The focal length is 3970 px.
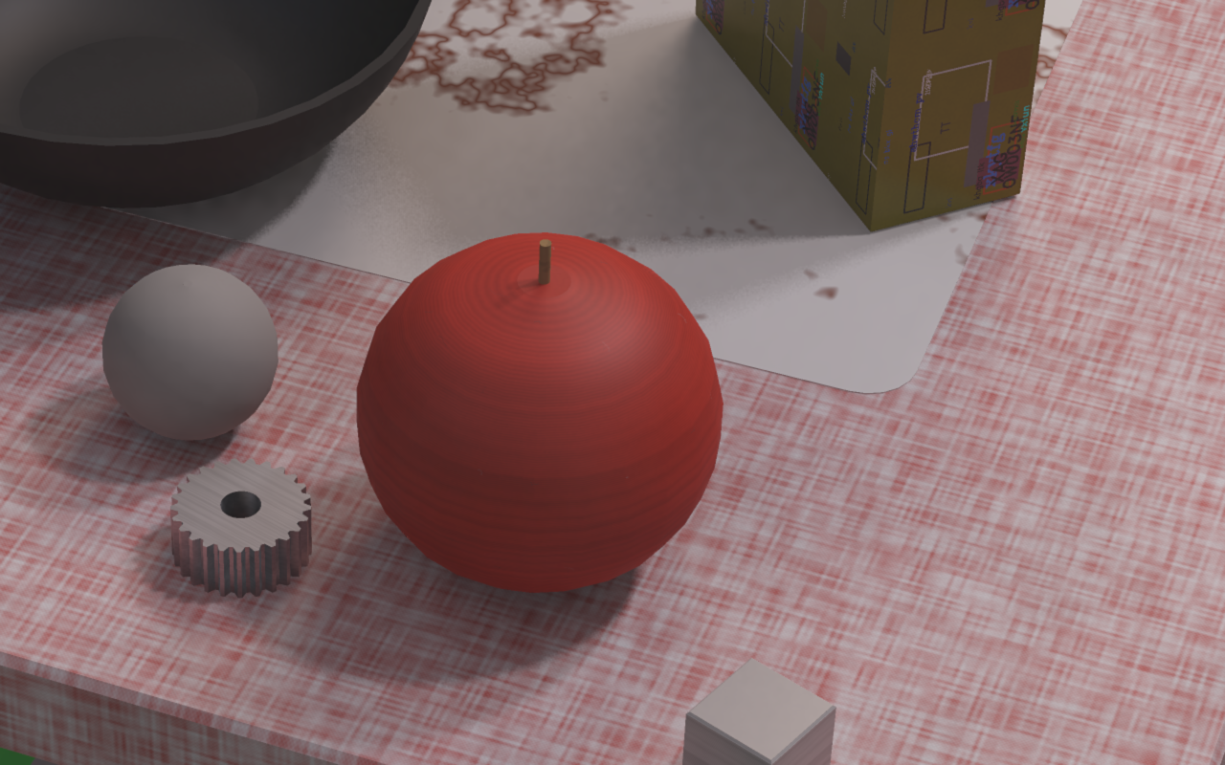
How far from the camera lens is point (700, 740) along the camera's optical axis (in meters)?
0.82

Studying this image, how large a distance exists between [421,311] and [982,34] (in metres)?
0.18

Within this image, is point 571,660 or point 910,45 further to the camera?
point 910,45

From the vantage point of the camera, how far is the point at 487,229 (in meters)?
0.97

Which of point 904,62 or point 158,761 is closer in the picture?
point 158,761

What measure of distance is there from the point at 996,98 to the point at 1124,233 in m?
0.05

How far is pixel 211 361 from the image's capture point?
881 millimetres

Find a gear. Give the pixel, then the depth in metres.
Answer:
(241, 528), 0.865 metres

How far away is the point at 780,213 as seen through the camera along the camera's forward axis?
980 mm

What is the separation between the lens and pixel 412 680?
85.0 cm

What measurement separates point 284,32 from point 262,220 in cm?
6.8

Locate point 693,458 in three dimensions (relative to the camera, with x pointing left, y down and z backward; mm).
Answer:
(-17, 16, -843)

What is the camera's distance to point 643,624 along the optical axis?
2.842ft

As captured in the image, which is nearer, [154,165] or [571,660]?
[571,660]

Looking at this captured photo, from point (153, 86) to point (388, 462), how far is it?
199 mm

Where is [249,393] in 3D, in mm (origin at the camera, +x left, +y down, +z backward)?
(81, 2, -890)

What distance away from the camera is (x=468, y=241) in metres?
0.97

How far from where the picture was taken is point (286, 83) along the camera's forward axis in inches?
39.59
